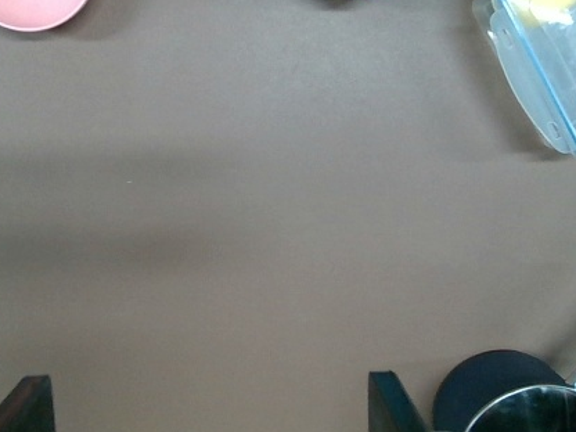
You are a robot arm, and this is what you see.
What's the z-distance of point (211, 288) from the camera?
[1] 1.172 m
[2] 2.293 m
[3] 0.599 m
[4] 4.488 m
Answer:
3
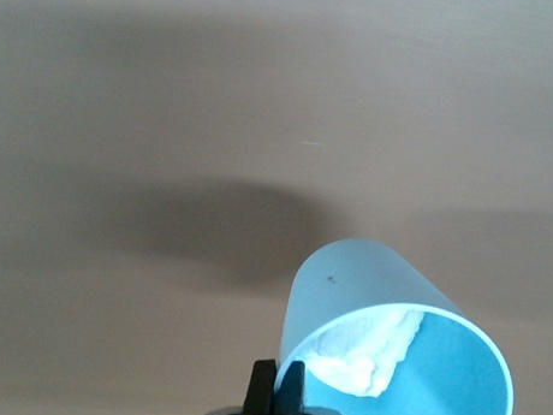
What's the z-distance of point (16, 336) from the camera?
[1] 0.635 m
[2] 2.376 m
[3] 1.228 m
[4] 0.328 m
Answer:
4
